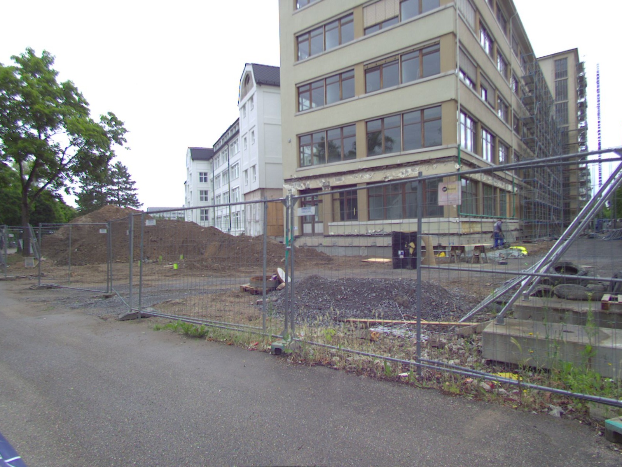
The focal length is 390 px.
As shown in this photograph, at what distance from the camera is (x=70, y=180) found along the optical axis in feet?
77.1

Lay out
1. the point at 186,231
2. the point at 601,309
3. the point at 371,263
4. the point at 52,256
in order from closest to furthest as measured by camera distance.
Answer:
1. the point at 601,309
2. the point at 371,263
3. the point at 186,231
4. the point at 52,256

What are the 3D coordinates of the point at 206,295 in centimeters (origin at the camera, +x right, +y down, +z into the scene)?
(-248, 143, 907)

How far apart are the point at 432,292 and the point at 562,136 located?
71.1 metres

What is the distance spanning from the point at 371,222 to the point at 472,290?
1668 cm

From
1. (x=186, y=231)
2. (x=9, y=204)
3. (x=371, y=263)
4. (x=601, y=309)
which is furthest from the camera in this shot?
(x=9, y=204)

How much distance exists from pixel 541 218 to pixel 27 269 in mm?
21334

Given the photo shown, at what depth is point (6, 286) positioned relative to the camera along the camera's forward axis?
40.5 feet

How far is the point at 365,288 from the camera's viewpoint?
765 cm

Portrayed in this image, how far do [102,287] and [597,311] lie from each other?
12.7 meters

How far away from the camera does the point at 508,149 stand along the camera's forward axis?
123ft

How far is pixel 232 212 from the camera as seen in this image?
6656cm

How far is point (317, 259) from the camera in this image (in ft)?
66.0

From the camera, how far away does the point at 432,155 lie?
23.9m

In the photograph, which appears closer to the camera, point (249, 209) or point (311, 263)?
point (311, 263)

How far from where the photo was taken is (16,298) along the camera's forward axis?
10082 mm

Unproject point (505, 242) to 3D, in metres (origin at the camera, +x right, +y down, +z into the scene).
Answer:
(10.83, 0.47, 22.36)

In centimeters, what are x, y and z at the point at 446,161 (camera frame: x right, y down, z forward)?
(800, -414, 2355)

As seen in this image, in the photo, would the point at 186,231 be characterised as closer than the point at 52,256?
Yes

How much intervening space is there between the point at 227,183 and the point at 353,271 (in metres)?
58.0

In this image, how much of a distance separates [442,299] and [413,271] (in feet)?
26.1

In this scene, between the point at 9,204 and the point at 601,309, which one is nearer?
the point at 601,309

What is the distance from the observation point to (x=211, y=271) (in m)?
16.2
